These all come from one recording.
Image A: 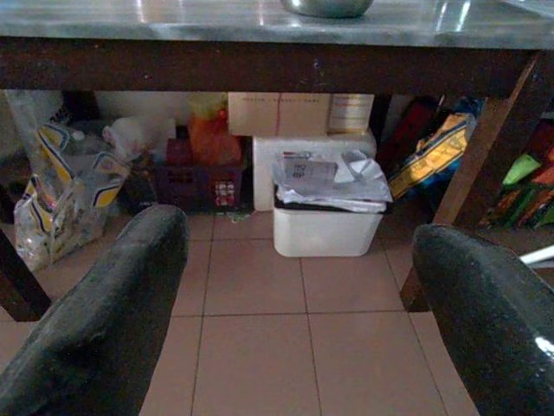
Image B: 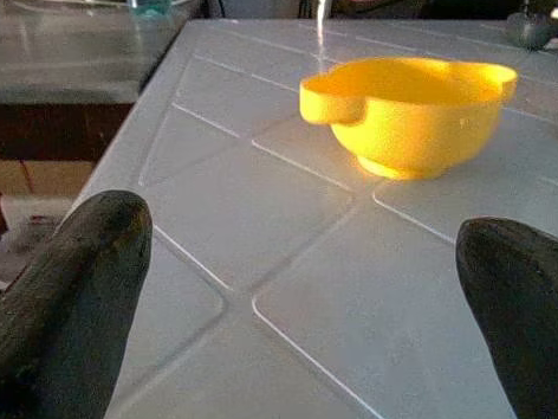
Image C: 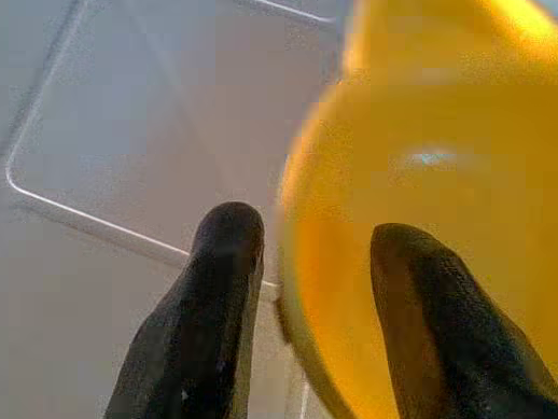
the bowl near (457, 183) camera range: 13.6 cm
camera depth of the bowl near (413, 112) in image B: 24.8 cm
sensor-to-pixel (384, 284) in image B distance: 21.4 cm
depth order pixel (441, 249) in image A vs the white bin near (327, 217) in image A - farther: the white bin near (327, 217) in image A
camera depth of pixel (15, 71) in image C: 16.1 cm
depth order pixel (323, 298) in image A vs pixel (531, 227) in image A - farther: pixel (531, 227) in image A
